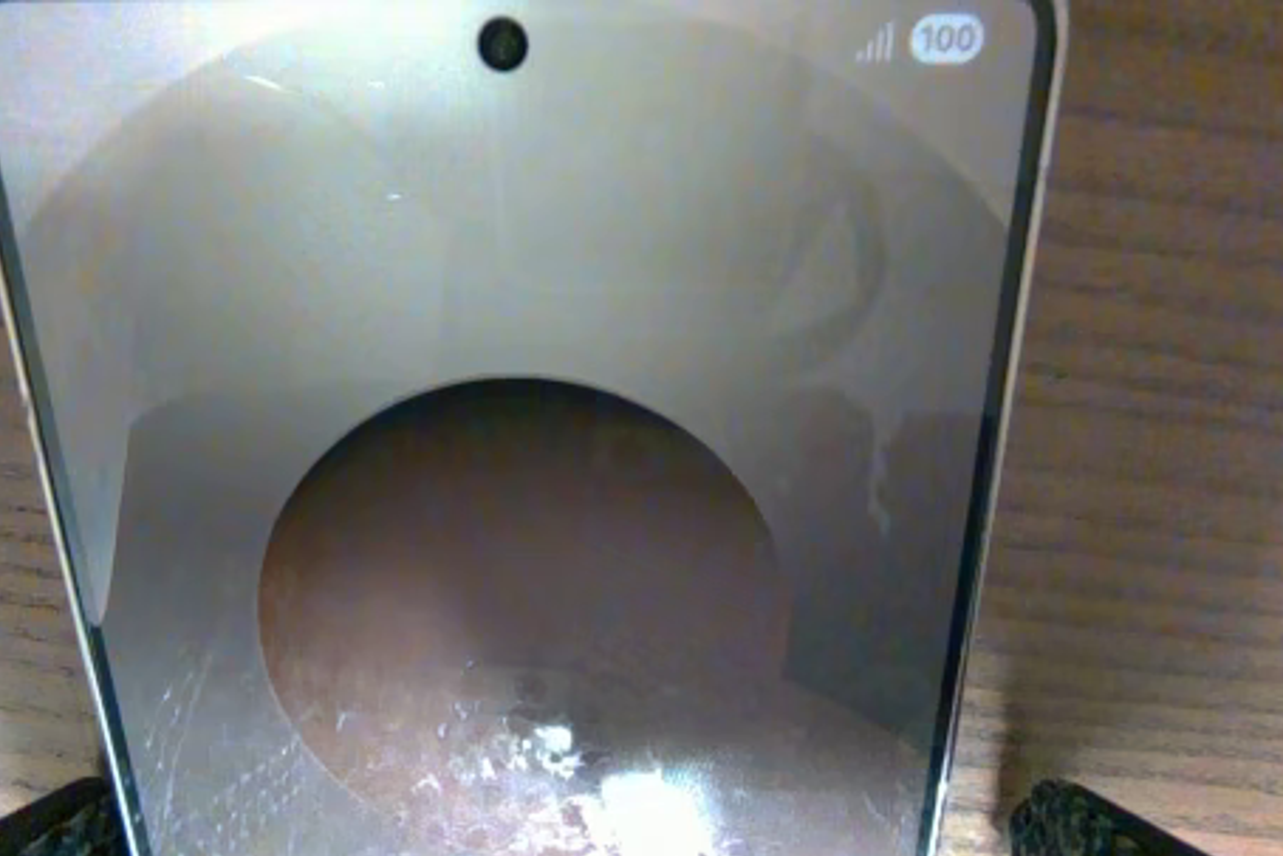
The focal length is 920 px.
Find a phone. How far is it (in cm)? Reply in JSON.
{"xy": [512, 292], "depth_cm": 7.5}
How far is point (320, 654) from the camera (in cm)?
8.5
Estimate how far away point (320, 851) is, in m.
0.093
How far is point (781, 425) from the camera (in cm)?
7.9
